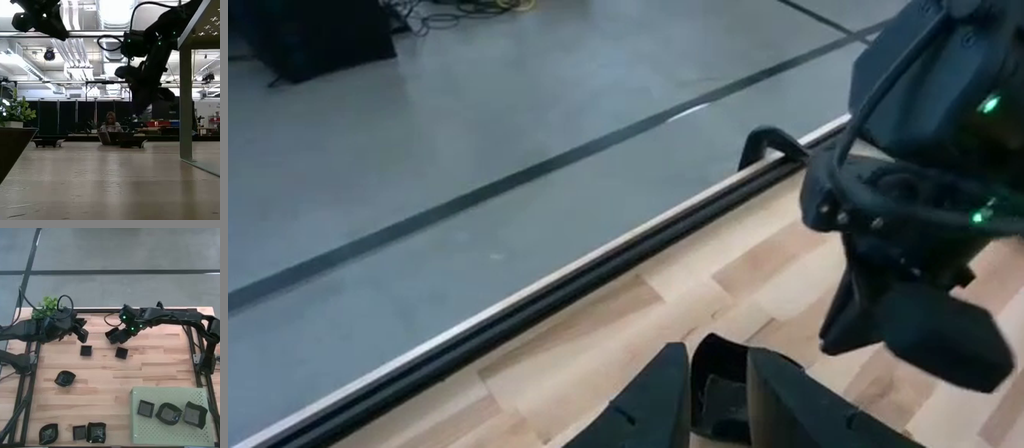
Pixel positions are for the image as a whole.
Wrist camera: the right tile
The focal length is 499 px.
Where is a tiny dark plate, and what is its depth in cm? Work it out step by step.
Position in the image: (716, 398)
Edge pixels: (721, 338), (721, 441)
Span in pixels = 441 − 338 = 103 px
Real span ≈ 8.6 cm
Depth = focal length × real span ÷ span in pixels = 499 × 8.6 ÷ 103 = 41.7 cm
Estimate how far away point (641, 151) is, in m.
2.00
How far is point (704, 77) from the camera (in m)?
2.44
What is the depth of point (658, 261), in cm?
50.2
